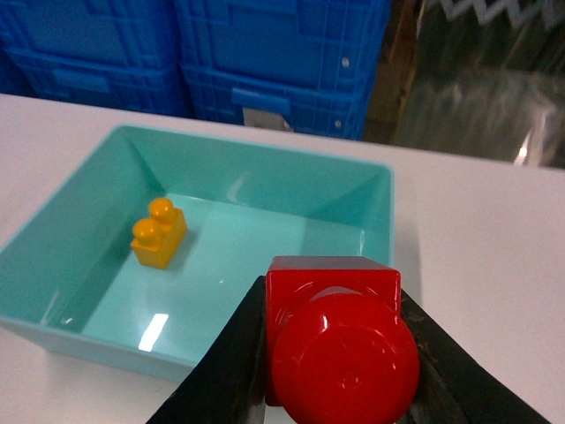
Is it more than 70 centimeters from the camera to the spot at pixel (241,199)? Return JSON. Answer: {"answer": false}
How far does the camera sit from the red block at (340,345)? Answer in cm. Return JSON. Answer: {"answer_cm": 6.4}
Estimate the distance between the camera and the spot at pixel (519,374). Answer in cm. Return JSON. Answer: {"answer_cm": 33.3}
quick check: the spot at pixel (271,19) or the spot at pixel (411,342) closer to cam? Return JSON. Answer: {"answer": "spot at pixel (411,342)"}
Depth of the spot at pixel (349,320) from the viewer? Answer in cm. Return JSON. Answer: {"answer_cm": 6.5}
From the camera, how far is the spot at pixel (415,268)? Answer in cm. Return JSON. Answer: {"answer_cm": 40.5}
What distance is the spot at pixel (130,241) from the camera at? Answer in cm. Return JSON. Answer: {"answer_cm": 40.9}
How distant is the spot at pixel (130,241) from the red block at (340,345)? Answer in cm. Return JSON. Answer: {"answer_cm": 39.5}
